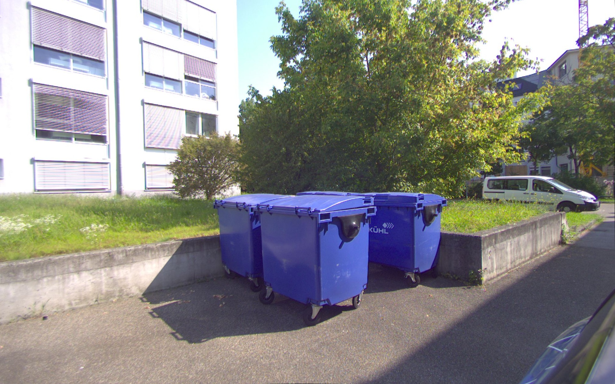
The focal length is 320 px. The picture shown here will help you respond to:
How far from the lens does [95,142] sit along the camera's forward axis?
14.9 metres

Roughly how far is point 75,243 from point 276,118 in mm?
5754

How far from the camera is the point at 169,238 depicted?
5.02 metres

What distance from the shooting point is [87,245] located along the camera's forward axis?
15.1ft

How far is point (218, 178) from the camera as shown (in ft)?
45.4

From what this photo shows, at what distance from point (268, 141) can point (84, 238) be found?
638cm

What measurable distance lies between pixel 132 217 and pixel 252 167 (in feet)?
12.5

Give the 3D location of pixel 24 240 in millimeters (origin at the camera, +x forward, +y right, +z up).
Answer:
(4609, -4043, -733)

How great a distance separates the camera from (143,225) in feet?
20.4

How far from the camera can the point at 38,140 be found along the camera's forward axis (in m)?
13.3

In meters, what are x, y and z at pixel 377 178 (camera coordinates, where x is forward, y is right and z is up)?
(9.29, 2.18, 0.28)

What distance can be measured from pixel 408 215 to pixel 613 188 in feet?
108

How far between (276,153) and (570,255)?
304 inches

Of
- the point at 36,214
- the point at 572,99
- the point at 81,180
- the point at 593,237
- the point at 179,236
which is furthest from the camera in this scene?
the point at 572,99

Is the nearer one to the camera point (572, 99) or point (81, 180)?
point (81, 180)

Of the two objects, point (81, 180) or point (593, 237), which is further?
point (81, 180)

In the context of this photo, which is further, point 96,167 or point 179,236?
point 96,167

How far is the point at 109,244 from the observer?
4835 millimetres

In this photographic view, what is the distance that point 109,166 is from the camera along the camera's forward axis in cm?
1520

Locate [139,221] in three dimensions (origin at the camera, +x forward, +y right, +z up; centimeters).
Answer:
(635, -328, -63)

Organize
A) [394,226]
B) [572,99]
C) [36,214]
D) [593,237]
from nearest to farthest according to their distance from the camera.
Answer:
[394,226] → [36,214] → [593,237] → [572,99]

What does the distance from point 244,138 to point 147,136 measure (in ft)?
28.2

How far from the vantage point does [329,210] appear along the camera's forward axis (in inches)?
130
